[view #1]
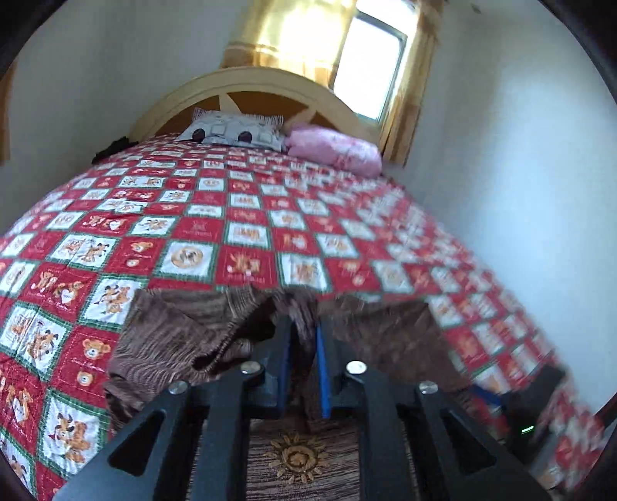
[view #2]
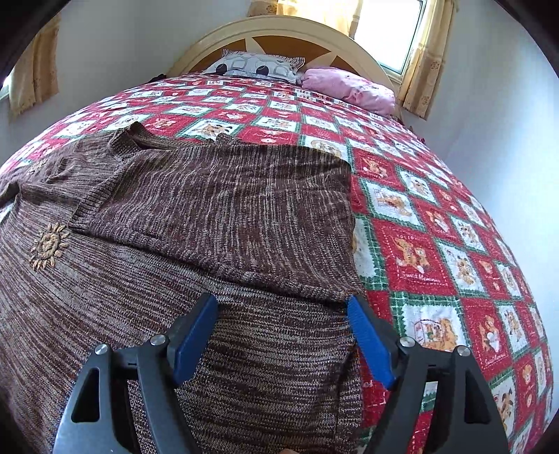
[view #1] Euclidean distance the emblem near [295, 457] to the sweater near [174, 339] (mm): 164
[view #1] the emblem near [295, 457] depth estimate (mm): 154
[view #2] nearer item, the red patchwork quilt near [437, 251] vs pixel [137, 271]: pixel [137, 271]
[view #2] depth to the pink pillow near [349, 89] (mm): 924
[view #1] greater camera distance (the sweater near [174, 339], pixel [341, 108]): pixel [341, 108]
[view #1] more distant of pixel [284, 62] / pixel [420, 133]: pixel [420, 133]
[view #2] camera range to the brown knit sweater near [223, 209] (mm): 157
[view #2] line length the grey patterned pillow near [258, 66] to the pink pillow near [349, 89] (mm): 552
